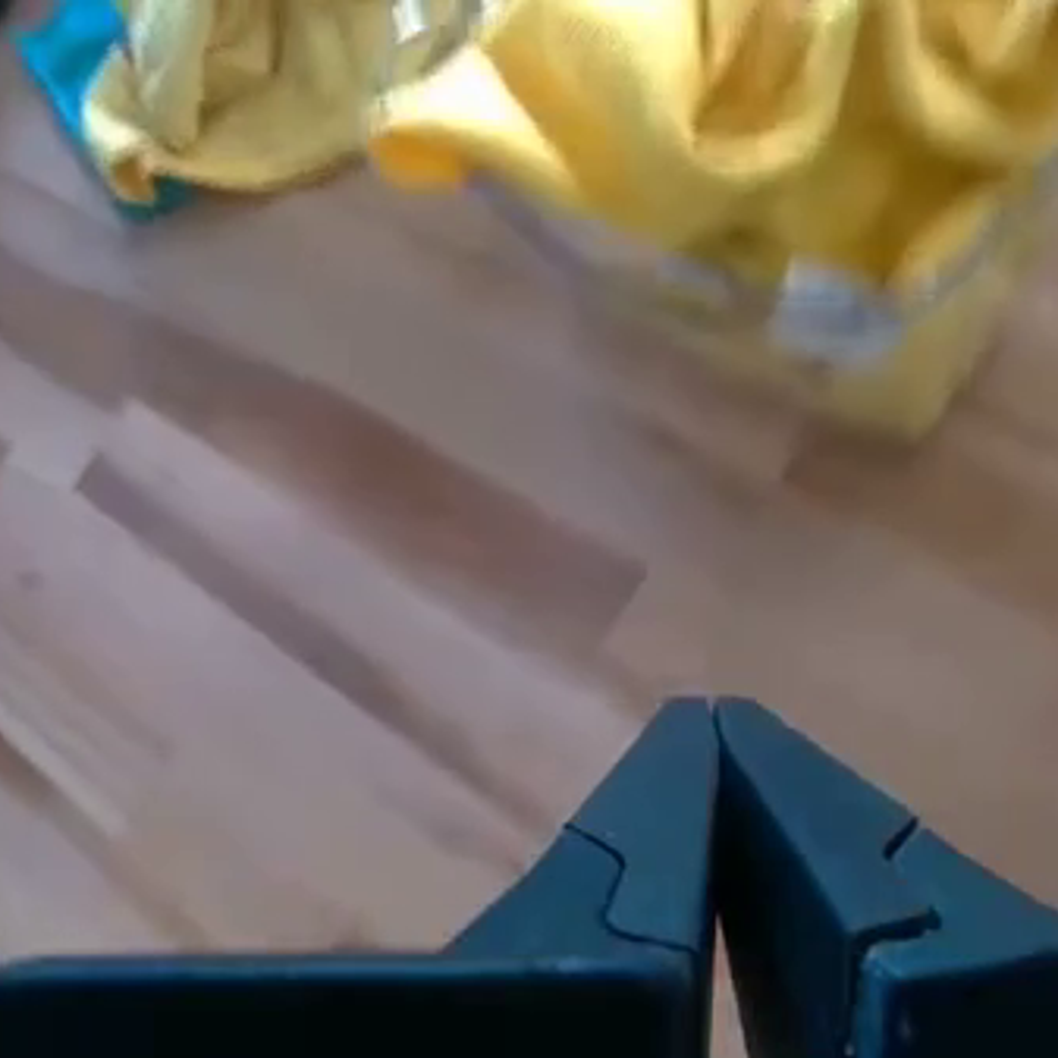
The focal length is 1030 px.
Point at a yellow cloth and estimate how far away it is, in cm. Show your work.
Location: (777, 130)
Endpoints: (372, 145), (1056, 145)
Size in the image = 1056 - 372 = 684 px
Real size ~ 16.9 cm
Distance = focal length * real size / size in the image = 1030 * 16.9 / 684 = 25.4 cm
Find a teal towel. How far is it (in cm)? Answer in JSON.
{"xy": [64, 48], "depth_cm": 46.7}
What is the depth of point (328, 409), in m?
0.376
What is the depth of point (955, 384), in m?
0.304
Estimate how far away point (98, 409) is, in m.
0.410
